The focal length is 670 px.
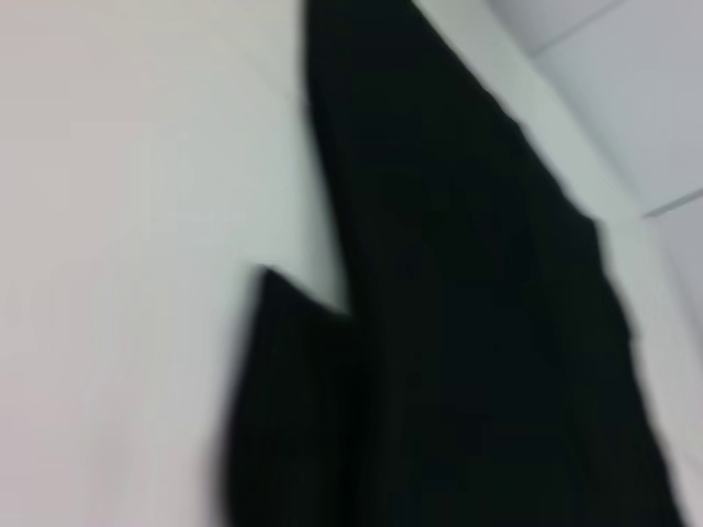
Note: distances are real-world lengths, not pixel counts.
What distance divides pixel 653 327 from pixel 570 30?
47.4cm

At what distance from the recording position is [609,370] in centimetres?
63.3

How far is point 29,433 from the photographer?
190mm

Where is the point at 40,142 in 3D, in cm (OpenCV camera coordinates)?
(-10.5, -4.4, 23.5)

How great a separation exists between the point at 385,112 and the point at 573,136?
60.8 cm

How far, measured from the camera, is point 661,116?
1.127m

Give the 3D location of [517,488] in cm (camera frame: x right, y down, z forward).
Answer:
(10.2, 12.9, 39.4)

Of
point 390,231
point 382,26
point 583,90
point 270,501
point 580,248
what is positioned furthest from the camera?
point 583,90

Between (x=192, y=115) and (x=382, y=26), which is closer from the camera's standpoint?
(x=192, y=115)

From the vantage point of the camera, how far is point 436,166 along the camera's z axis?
514 millimetres

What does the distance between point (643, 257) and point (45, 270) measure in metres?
0.978

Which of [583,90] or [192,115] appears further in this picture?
[583,90]

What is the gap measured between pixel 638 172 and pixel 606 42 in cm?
27.2

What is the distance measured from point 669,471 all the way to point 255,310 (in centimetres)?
53.4

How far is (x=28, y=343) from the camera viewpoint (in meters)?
0.201

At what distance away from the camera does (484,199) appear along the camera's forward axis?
0.568m

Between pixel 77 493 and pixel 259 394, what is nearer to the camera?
pixel 77 493

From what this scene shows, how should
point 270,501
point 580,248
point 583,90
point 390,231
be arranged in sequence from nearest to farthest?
point 270,501, point 390,231, point 580,248, point 583,90

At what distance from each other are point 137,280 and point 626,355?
23.72 inches

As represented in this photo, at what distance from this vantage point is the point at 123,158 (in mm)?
263

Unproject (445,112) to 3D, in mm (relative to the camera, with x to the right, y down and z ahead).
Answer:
(89, -136, 585)

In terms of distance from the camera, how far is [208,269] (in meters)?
0.273

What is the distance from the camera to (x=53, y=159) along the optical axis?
0.774 ft
